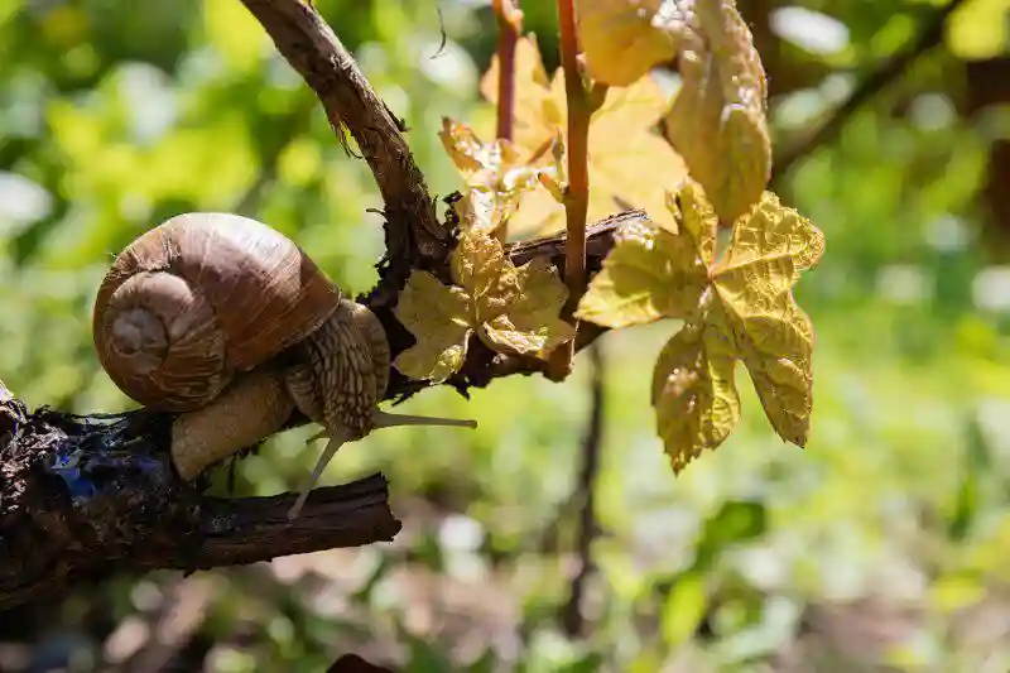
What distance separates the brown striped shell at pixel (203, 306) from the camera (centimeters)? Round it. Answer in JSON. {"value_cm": 25}
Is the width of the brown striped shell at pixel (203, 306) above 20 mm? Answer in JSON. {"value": true}
